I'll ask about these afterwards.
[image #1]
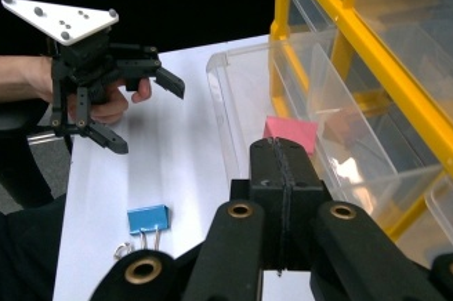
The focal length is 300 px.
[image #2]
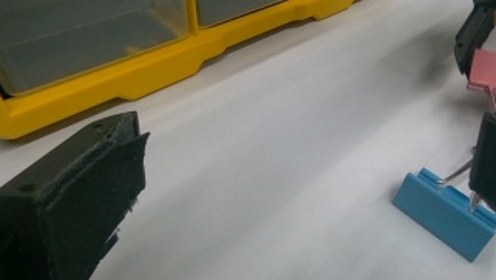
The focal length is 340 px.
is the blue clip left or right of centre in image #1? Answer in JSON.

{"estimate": "left"}

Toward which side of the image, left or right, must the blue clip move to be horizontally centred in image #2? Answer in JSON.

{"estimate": "left"}

